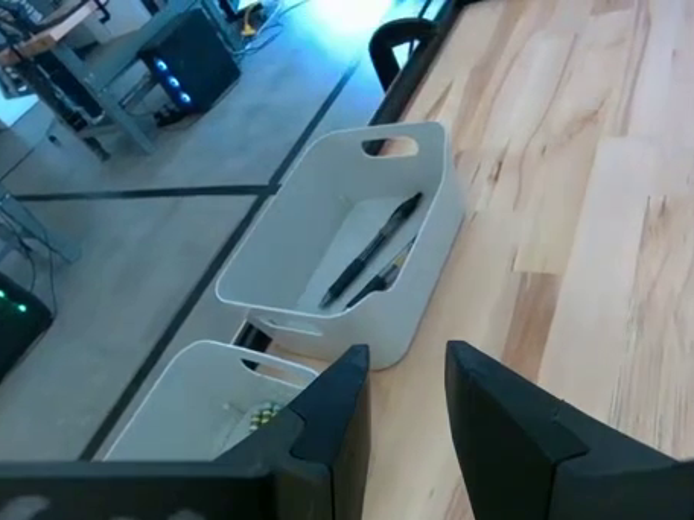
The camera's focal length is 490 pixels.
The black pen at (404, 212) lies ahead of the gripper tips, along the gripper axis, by 35 centimeters.
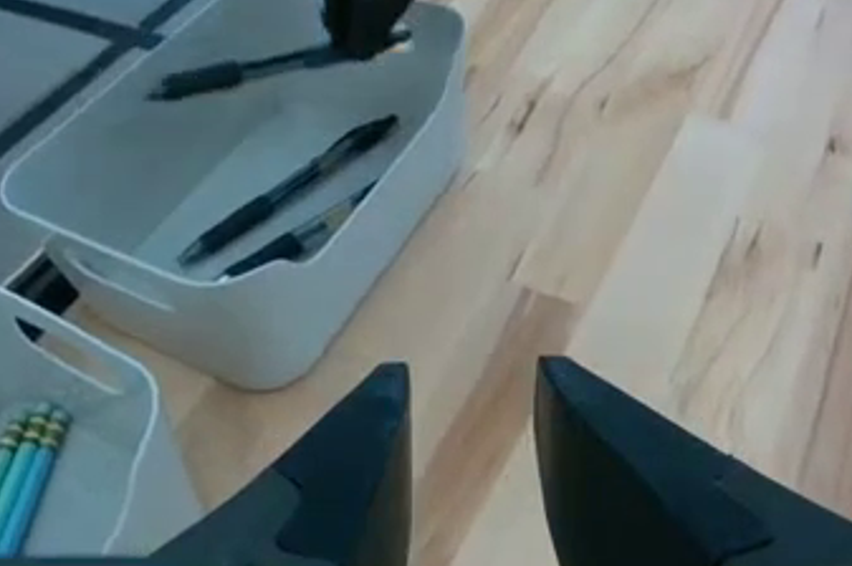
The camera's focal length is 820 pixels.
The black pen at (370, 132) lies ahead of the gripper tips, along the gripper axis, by 35 centimeters.
